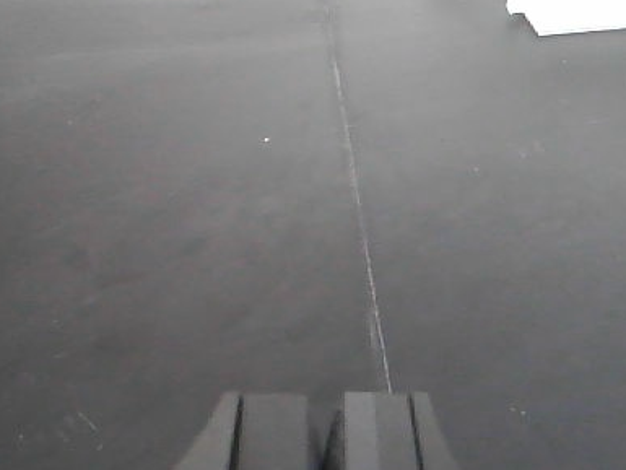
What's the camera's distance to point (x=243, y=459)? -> 9.6 cm
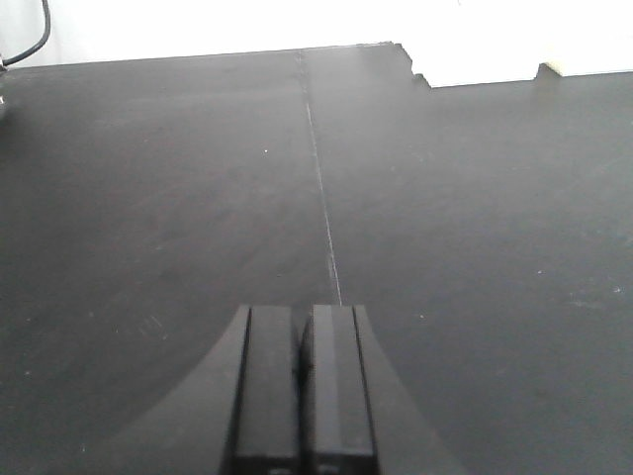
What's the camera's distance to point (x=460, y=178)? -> 42.4 cm
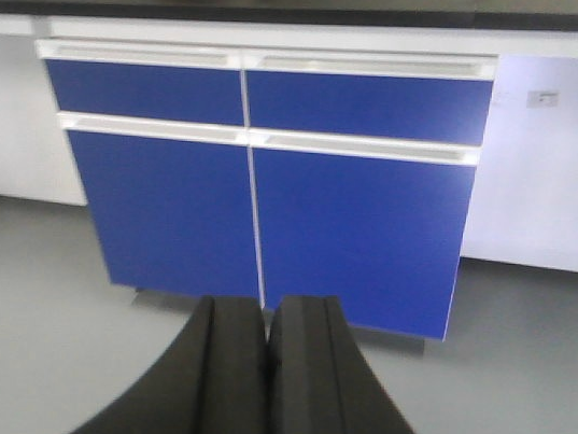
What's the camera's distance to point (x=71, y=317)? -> 138.7 cm
